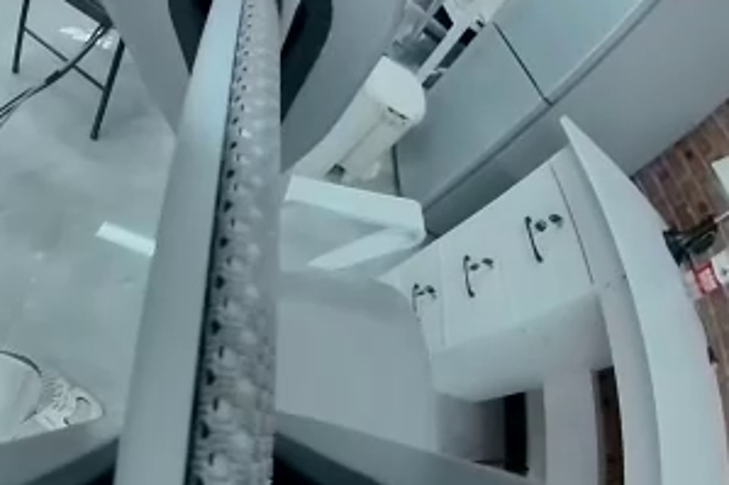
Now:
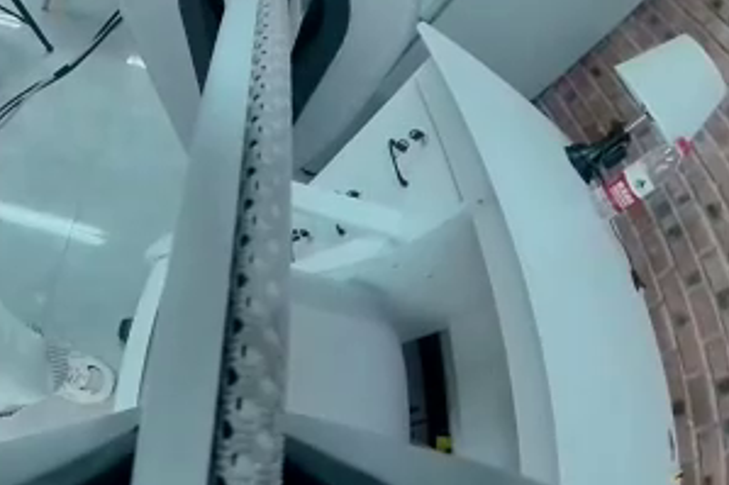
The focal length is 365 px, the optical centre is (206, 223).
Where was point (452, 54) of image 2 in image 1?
[582, 142]
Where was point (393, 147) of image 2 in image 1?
[530, 225]
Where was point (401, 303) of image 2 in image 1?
[511, 362]
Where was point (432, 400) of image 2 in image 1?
[512, 454]
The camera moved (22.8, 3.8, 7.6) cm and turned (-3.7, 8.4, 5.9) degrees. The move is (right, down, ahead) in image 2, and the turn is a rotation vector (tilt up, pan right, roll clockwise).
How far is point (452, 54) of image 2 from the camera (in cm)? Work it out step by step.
Match in image 1: (582, 142)
Lens distortion: too large to triangulate
Depth by eye: about 55.8 cm
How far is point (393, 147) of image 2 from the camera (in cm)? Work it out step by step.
Match in image 1: (530, 225)
Lens distortion: too large to triangulate
Depth by eye: about 64.6 cm
